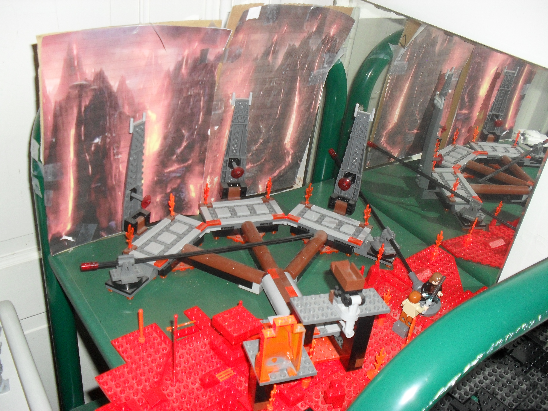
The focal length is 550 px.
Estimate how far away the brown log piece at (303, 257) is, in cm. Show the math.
Endpoints: (325, 231), (289, 274)
True size ≈ 6.3 cm
Size in the image = √((325 - 289)² + (274 - 231)²) = 56 px
Depth = focal length × true size / size in the image = 550 × 6.3 / 56 = 61.9 cm
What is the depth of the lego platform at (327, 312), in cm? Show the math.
Endpoints: (296, 312), (382, 299)
True size ≈ 7.5 cm
Size in the image = √((382 - 296)² + (312 - 299)²) = 87 px
Depth = focal length × true size / size in the image = 550 × 7.5 / 87 = 47.4 cm
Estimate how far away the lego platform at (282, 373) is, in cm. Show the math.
Endpoints: (242, 342), (316, 374)
True size ≈ 6.6 cm
Size in the image = √((316 - 242)² + (374 - 342)²) = 81 px
Depth = focal length × true size / size in the image = 550 × 6.6 / 81 = 44.8 cm
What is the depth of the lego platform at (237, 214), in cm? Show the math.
Endpoints: (201, 217), (281, 209)
True size ≈ 9.7 cm
Size in the image = √((281 - 201)² + (217 - 209)²) = 80 px
Depth = focal length × true size / size in the image = 550 × 9.7 / 80 = 66.7 cm
